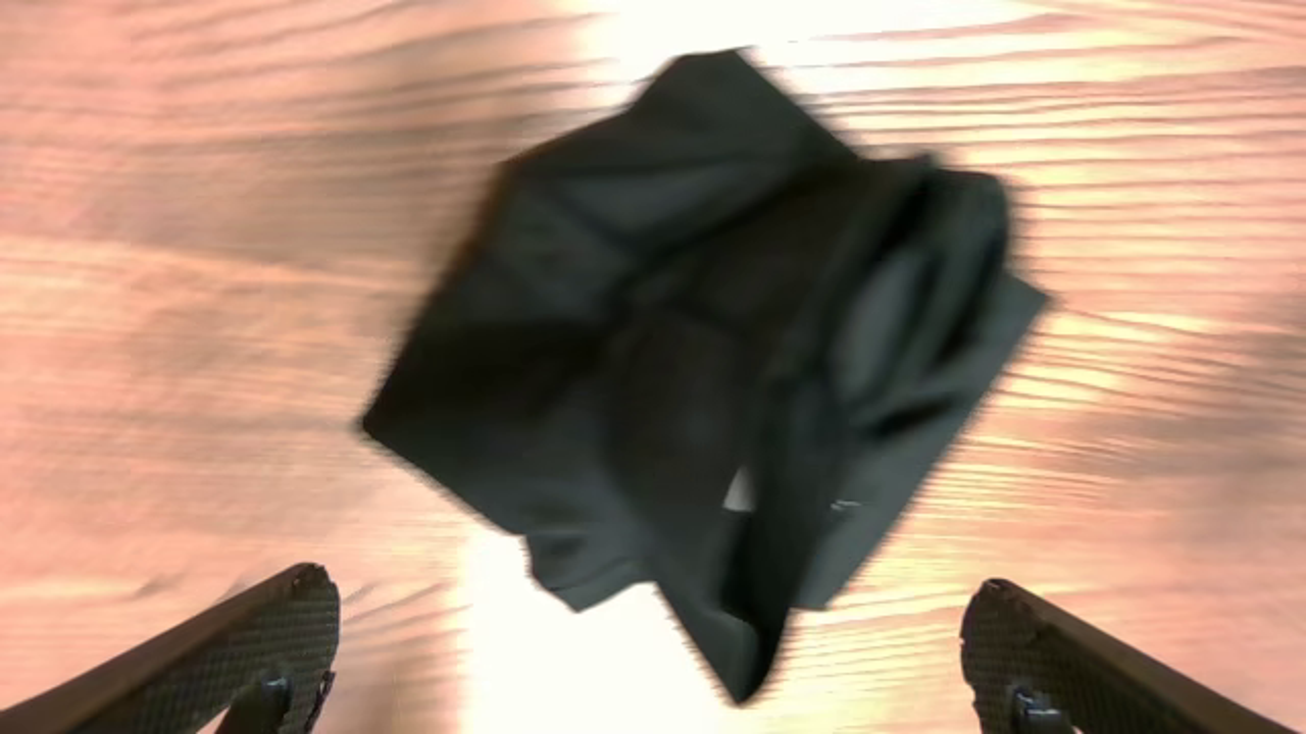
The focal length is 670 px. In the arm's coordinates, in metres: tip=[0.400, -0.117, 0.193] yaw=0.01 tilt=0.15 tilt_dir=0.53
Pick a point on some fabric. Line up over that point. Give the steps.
Fabric: pixel (592, 400)
Spot straight below the gripper: (591, 276)
Offset right in the image ~ -0.001 m
Offset up in the image ~ -0.048 m
Image right, in the arm's axes = (cos(yaw), sin(yaw)) = (cos(0.01), sin(0.01)) = (1.000, 0.010)
Image up, in the arm's axes = (-sin(yaw), cos(yaw)) = (-0.010, 1.000)
Move = offset right * image right + offset up * image up = -0.001 * (1.000, 0.010) + (-0.048) * (-0.010, 1.000) = (-0.001, -0.048) m
Target = tip + move = (0.400, -0.117) + (-0.001, -0.048) = (0.399, -0.165) m
Distance to move = sqrt((-0.001)**2 + (-0.048)**2) = 0.048 m
Lined up already (within 0.02 m)? 0.048 >= 0.02, so no
